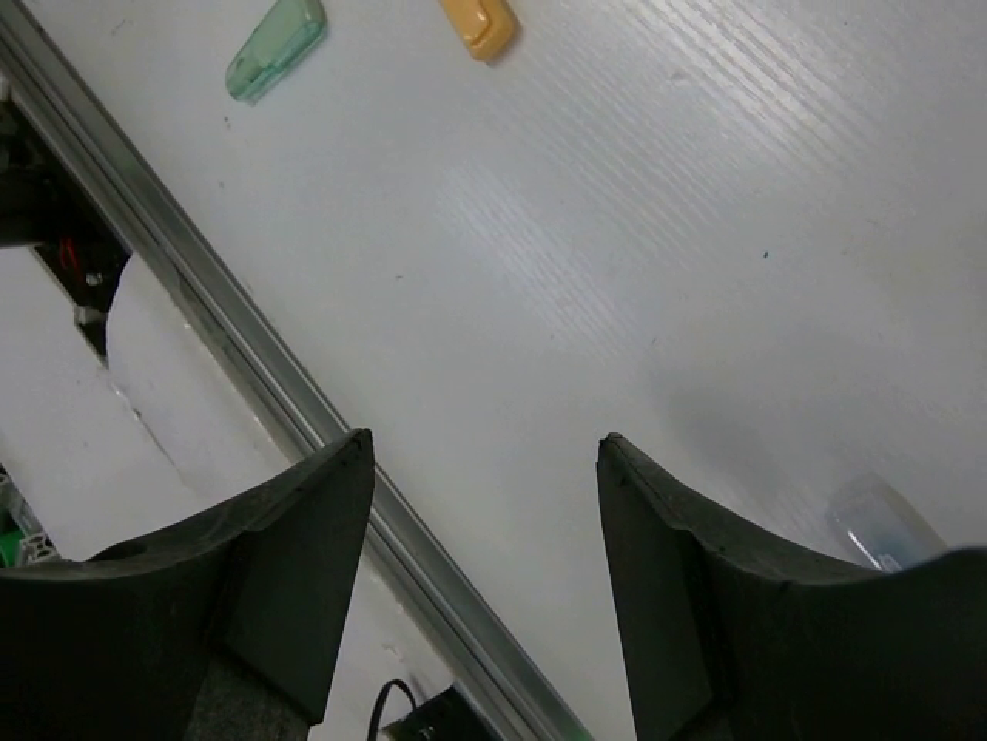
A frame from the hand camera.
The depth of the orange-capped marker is 261 mm.
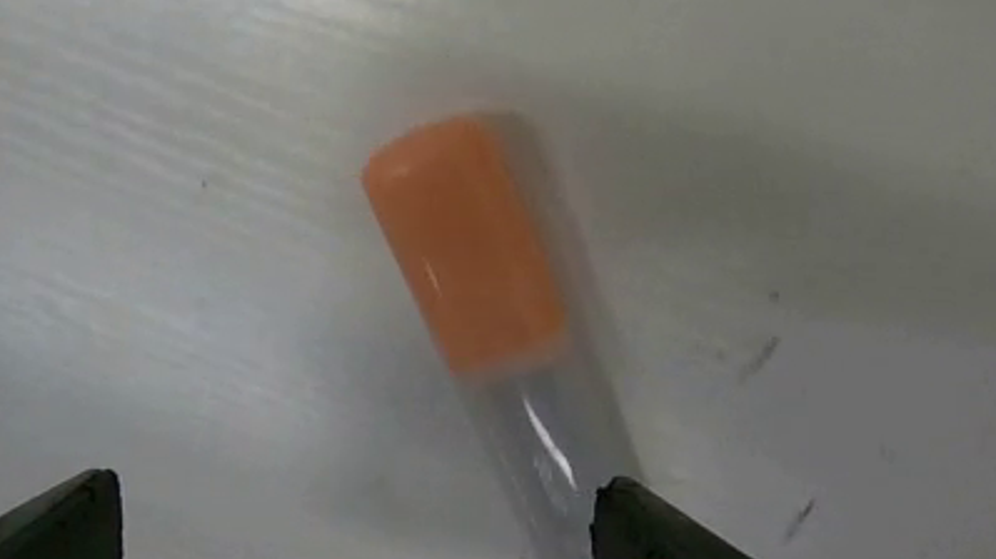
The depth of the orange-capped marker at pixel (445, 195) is 166 mm.
